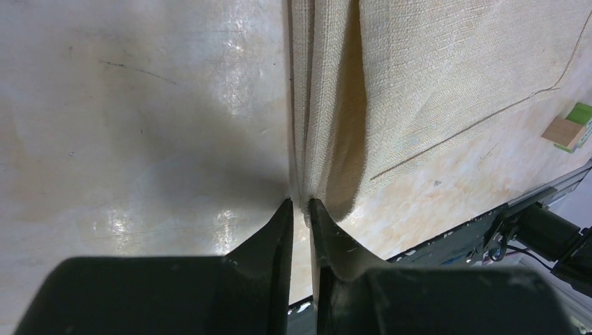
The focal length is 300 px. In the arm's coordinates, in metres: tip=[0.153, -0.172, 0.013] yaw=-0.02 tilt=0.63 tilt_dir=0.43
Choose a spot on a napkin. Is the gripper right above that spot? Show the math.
Napkin: pixel (433, 70)
Where the gripper would land: (296, 201)
Error right in the image: about 0.079 m
Error up in the image: about 0.055 m
Image right, in the arm's axes = (cos(yaw), sin(yaw)) = (cos(-0.02), sin(-0.02)) = (1.000, -0.020)
Image up, in the arm's axes = (-sin(yaw), cos(yaw)) = (0.020, 1.000)
Move = error right * image right + error up * image up = 0.079 * (1.000, -0.020) + 0.055 * (0.020, 1.000) = (0.080, 0.053) m
New position = tip + move = (0.153, -0.172) + (0.080, 0.053) = (0.233, -0.119) m
Distance to move = sqrt(0.080^2 + 0.053^2) = 0.096 m
Lined up (within 0.02 m)? 0.096 >= 0.02, so no
